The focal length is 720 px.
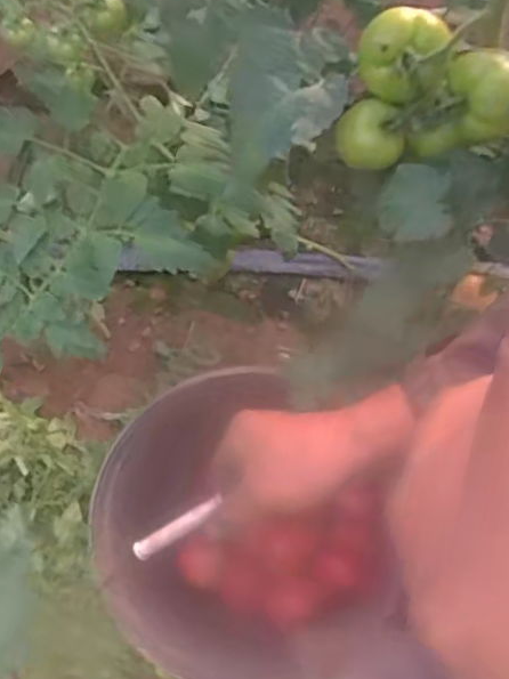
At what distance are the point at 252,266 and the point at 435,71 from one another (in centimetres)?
111.9

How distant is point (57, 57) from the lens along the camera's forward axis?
577 millimetres

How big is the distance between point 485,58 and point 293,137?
139 mm

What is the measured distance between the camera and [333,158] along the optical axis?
55.2 centimetres

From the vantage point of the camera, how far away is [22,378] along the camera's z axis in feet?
4.966

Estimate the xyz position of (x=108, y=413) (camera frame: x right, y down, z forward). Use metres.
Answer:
(-0.301, 0.153, 1.478)

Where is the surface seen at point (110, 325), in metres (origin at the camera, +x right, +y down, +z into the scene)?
(-0.319, -0.030, 1.584)

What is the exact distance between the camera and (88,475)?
1418 mm

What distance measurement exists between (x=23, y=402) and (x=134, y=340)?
27.4 centimetres

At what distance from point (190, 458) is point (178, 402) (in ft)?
0.211

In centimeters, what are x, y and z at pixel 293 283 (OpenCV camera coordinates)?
(8.7, -12.5, 163.2)

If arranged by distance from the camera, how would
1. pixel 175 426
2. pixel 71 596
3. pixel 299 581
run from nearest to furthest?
1. pixel 175 426
2. pixel 299 581
3. pixel 71 596

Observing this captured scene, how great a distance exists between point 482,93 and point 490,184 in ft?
0.226

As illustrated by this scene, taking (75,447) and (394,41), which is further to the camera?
(75,447)

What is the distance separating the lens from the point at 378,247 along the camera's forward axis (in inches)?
20.93

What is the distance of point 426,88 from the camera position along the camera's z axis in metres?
0.530

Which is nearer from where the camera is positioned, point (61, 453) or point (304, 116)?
point (304, 116)

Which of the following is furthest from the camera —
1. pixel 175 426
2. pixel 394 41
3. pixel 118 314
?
pixel 118 314

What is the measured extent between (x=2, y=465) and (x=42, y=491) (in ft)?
0.302

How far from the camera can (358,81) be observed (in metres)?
0.516

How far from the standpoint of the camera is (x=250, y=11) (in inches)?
24.99

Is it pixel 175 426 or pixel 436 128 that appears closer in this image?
pixel 436 128

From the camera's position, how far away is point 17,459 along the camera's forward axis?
4.517 feet
